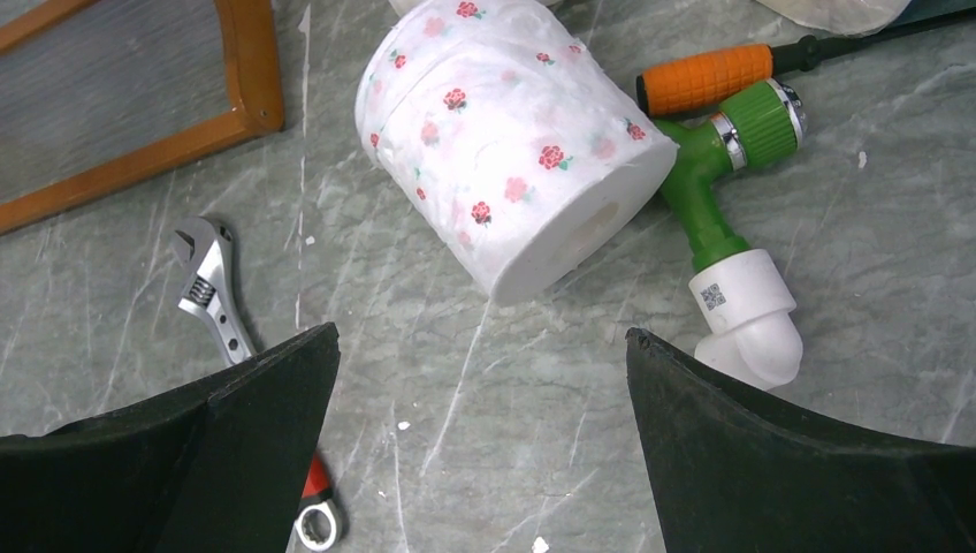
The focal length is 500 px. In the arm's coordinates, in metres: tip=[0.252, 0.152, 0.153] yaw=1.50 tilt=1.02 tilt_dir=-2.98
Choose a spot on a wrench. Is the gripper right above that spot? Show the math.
Wrench: pixel (201, 241)
Going straight down, the gripper lands at: (578, 333)
Error right in the picture ≈ -0.268 m
Error up in the picture ≈ 0.065 m
Picture right, in the arm's axes = (cos(yaw), sin(yaw)) = (cos(1.50), sin(1.50)) = (0.071, 0.997)
Picture up, in the arm's axes = (-sin(yaw), cos(yaw)) = (-0.997, 0.071)
Move = error right × picture right + error up × picture up = -0.268 × (0.071, 0.997) + 0.065 × (-0.997, 0.071) = (-0.084, -0.263) m
Target = tip + move = (0.252, 0.152) + (-0.084, -0.263) = (0.168, -0.111) m
Length of the move = √((-0.084)² + (-0.263)²) = 0.276 m
Lined up (within 0.02 m)? 0.276 ≥ 0.02, so no
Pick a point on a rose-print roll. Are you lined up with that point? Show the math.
Rose-print roll: pixel (526, 156)
Going straight down, the gripper lands at: (578, 333)
Error right in the picture ≈ 0.003 m
Error up in the picture ≈ 0.068 m
Picture right, in the arm's axes = (cos(yaw), sin(yaw)) = (cos(1.50), sin(1.50)) = (0.071, 0.997)
Picture up, in the arm's axes = (-sin(yaw), cos(yaw)) = (-0.997, 0.071)
Move = error right × picture right + error up × picture up = 0.003 × (0.071, 0.997) + 0.068 × (-0.997, 0.071) = (-0.068, 0.008) m
Target = tip + move = (0.252, 0.152) + (-0.068, 0.008) = (0.184, 0.160) m
Length of the move = √((-0.068)² + 0.008²) = 0.068 m
Lined up (within 0.02 m)? 0.068 ≥ 0.02, so no
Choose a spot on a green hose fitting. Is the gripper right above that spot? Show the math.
Green hose fitting: pixel (750, 135)
Going straight down, the gripper lands at: (578, 333)
Error right in the picture ≈ 0.090 m
Error up in the picture ≈ 0.092 m
Picture right, in the arm's axes = (cos(yaw), sin(yaw)) = (cos(1.50), sin(1.50)) = (0.071, 0.997)
Picture up, in the arm's axes = (-sin(yaw), cos(yaw)) = (-0.997, 0.071)
Move = error right × picture right + error up × picture up = 0.090 × (0.071, 0.997) + 0.092 × (-0.997, 0.071) = (-0.085, 0.096) m
Target = tip + move = (0.252, 0.152) + (-0.085, 0.096) = (0.167, 0.248) m
Length of the move = √((-0.085)² + 0.096²) = 0.128 m
Lined up (within 0.02 m)? 0.128 ≥ 0.02, so no
